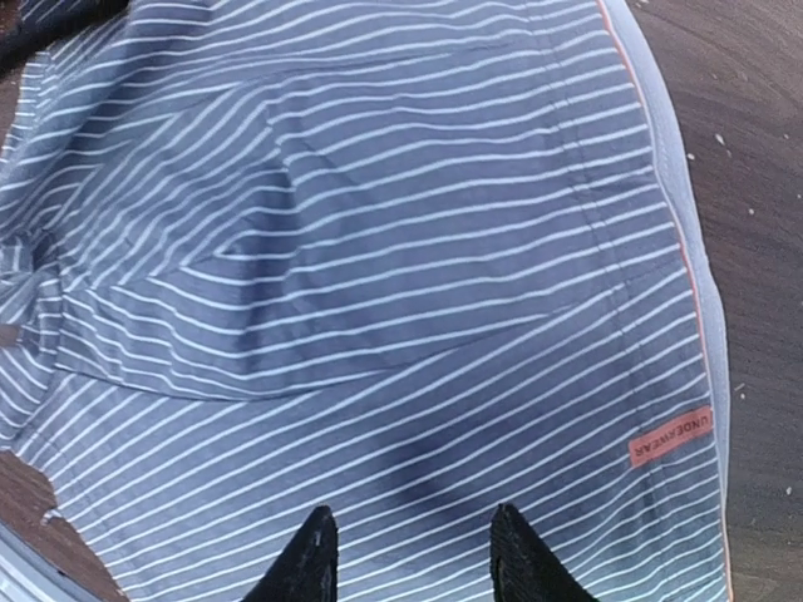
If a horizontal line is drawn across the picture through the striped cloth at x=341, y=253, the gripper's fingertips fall below it.
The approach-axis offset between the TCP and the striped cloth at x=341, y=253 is 5 centimeters.
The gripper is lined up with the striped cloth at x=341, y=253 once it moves 2 centimeters left and 5 centimeters up.
